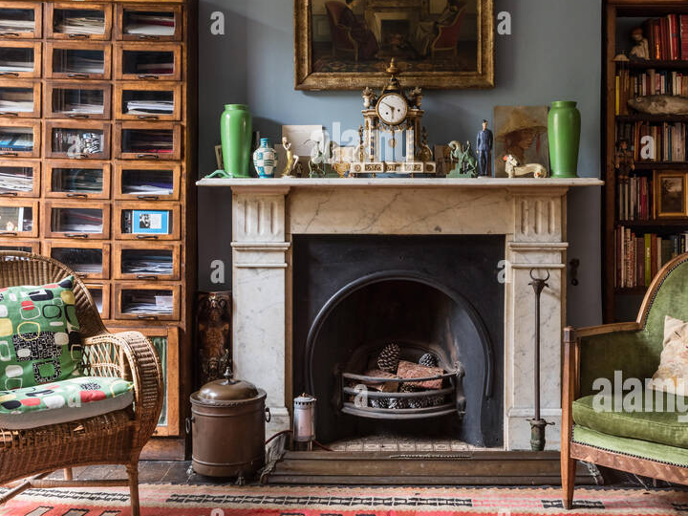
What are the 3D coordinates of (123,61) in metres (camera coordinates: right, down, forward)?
(-1.15, -1.03, 3.74)

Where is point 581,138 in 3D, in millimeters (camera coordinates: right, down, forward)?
(1285, -651, 3837)

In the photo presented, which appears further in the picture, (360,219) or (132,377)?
(360,219)

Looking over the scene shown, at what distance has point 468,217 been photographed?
3773 mm

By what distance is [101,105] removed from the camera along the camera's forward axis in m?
3.77

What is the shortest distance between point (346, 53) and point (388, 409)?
1.94m

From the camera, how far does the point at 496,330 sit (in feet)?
12.6

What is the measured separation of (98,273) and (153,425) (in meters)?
1.15

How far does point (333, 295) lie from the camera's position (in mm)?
3892

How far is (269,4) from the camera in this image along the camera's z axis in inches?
152

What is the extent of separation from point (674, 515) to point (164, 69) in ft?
10.4

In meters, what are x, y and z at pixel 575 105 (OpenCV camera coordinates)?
(1.20, -0.79, 3.64)

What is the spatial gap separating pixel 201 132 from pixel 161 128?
255 mm

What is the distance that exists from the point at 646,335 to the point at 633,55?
1633 mm

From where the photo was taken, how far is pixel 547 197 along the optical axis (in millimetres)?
3707

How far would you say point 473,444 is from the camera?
3958mm

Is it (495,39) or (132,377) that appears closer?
(132,377)

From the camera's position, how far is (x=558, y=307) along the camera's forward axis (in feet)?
12.3

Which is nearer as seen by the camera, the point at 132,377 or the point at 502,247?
the point at 132,377

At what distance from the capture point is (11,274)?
3.31 metres

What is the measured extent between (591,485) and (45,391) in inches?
93.6
